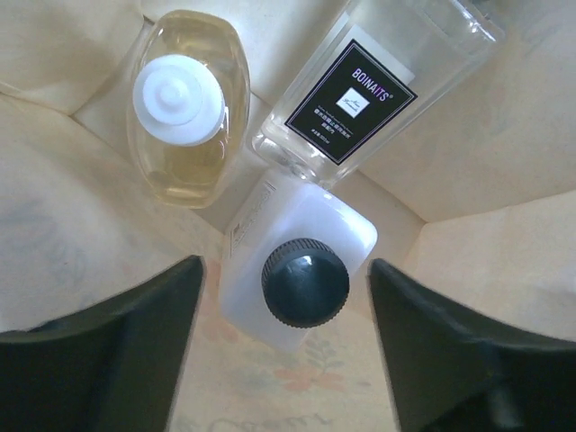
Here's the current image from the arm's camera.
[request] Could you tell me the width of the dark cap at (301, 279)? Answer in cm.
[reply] 3.5 cm
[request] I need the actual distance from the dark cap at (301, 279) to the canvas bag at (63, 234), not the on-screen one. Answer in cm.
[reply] 9.3 cm
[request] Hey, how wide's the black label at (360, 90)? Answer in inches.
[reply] 1.9 in
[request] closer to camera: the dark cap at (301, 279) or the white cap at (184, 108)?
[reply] the white cap
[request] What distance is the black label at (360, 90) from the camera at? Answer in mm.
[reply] 207 mm
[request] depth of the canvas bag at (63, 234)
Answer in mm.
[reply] 132 mm
